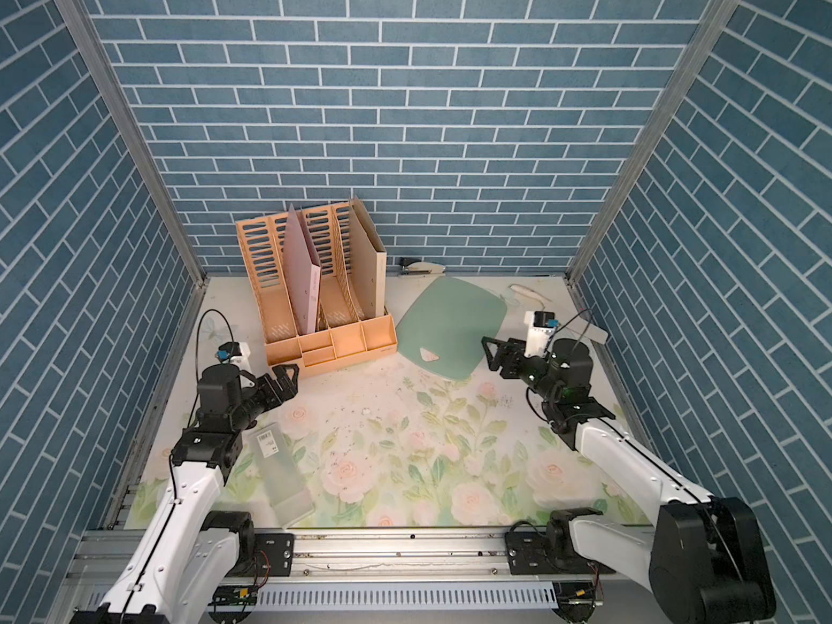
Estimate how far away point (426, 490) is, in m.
0.831
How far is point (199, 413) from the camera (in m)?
0.606
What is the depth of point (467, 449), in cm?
88.9
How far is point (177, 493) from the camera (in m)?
0.505
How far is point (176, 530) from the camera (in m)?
0.469
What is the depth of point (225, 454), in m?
0.570
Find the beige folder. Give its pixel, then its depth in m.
(368, 276), 0.974 m
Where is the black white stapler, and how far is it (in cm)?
(426, 269), 123.7 cm
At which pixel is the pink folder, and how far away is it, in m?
(303, 292), 0.922 m
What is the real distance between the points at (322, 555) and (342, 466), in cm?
16.8
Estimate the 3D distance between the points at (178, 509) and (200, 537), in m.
0.171
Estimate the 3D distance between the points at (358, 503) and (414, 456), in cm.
15.6
